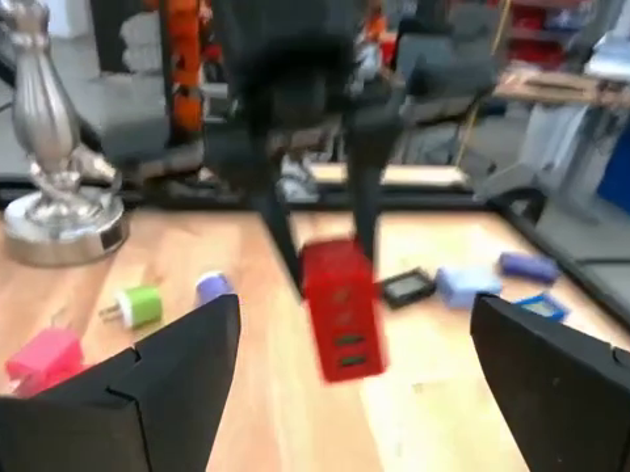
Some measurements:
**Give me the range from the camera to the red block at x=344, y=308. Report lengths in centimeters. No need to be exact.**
Approximately 17 centimeters

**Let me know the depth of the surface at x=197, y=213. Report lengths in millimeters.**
Approximately 554 millimeters

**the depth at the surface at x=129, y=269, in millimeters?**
Approximately 442 millimeters

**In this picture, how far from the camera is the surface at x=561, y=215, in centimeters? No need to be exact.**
Approximately 256 centimeters

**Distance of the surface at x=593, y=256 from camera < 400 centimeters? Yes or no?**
Yes

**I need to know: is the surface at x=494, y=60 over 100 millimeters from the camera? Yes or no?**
Yes

